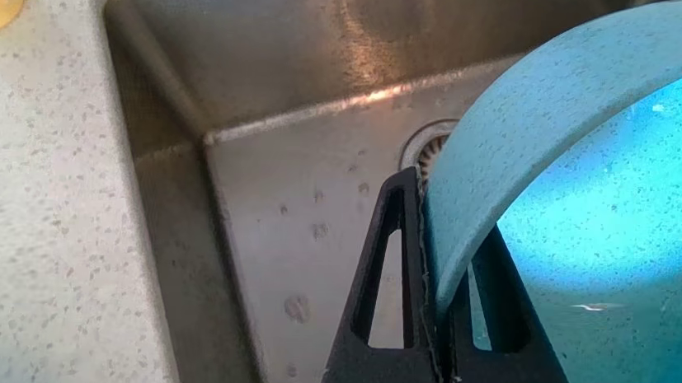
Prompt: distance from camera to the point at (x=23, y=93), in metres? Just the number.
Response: 0.312

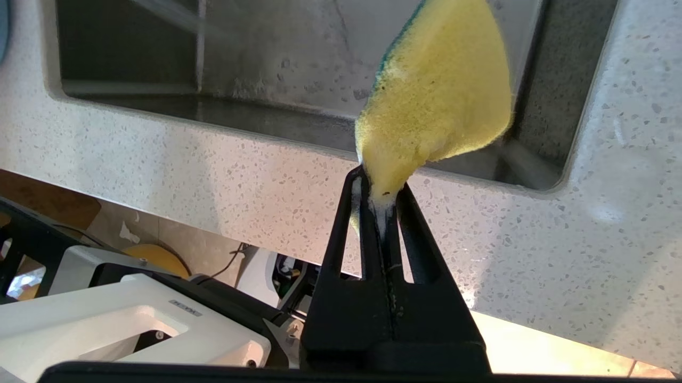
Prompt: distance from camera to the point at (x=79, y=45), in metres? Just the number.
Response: 0.399

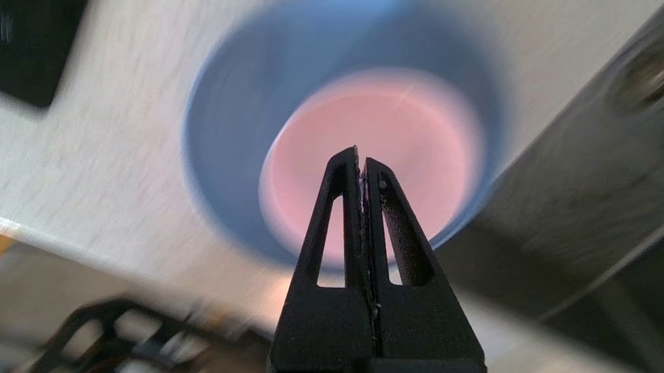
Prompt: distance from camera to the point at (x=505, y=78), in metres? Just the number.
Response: 0.257

